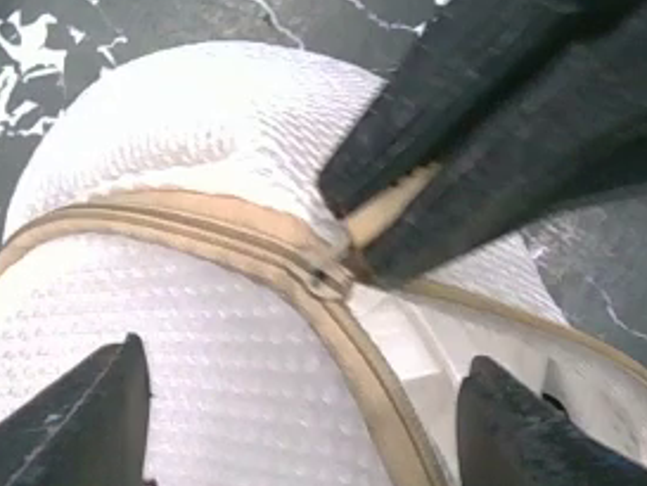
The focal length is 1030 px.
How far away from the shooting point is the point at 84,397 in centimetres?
12.0

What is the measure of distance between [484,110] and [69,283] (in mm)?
85

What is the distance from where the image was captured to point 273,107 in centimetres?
17.3

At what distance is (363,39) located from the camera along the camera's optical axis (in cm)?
36.6

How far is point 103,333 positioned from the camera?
0.578 feet

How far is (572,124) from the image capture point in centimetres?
11.8

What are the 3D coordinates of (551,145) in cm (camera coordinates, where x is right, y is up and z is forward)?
(2.7, 1.1, 12.0)

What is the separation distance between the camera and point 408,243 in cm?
13.8

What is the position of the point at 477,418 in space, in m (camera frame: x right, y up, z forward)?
(0.020, -0.023, 0.134)

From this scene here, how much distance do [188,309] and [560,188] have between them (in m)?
0.06

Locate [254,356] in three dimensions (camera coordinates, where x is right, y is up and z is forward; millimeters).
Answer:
(-10, -17, 154)

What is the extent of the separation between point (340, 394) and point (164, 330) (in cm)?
3.6

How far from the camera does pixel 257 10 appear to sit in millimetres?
362

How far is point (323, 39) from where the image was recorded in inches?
14.35

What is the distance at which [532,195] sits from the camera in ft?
0.42
